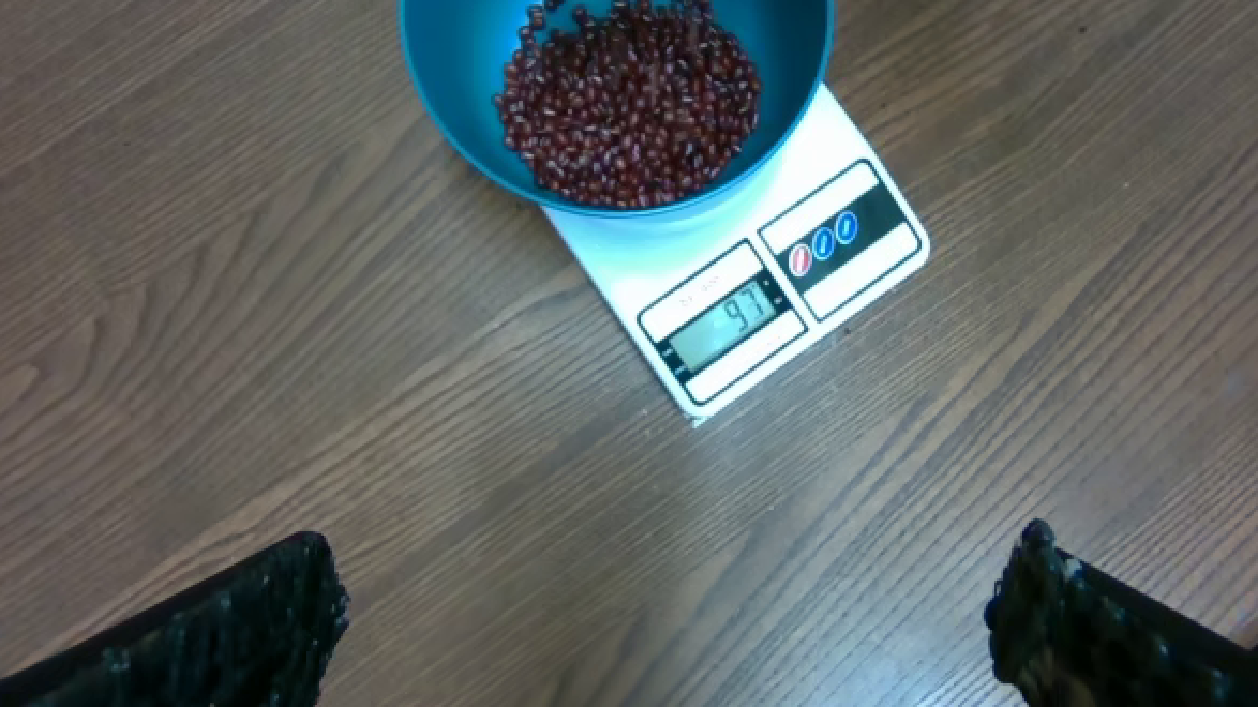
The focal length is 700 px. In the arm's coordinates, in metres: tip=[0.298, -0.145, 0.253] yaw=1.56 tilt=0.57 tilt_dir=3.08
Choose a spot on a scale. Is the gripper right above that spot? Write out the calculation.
Scale: at (776, 283)
Spot straight below the gripper: (661, 451)
Offset right in the image ≈ 0.056 m
Offset up in the image ≈ 0.085 m
Image right, in the arm's axes = (cos(yaw), sin(yaw)) = (cos(1.56), sin(1.56)) = (0.011, 1.000)
Image up, in the arm's axes = (-sin(yaw), cos(yaw)) = (-1.000, 0.011)
Move = offset right × image right + offset up × image up = 0.056 × (0.011, 1.000) + 0.085 × (-1.000, 0.011) = (-0.084, 0.057) m
Goal = tip + move = (0.298, -0.145) + (-0.084, 0.057) = (0.214, -0.088) m
Distance to move = √((-0.084)² + 0.057²) = 0.102 m
Lined up (within 0.02 m)? 0.102 ≥ 0.02, so no
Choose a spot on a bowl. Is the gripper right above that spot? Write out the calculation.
Bowl: at (455, 48)
Spot straight below the gripper: (661, 451)
Offset right in the image ≈ -0.092 m
Offset up in the image ≈ 0.176 m
Image right, in the arm's axes = (cos(yaw), sin(yaw)) = (cos(1.56), sin(1.56)) = (0.011, 1.000)
Image up, in the arm's axes = (-sin(yaw), cos(yaw)) = (-1.000, 0.011)
Move = offset right × image right + offset up × image up = -0.092 × (0.011, 1.000) + 0.176 × (-1.000, 0.011) = (-0.177, -0.090) m
Goal = tip + move = (0.298, -0.145) + (-0.177, -0.090) = (0.121, -0.235) m
Distance to move = √((-0.177)² + (-0.090)²) = 0.199 m
Lined up (within 0.02 m)? 0.199 ≥ 0.02, so no
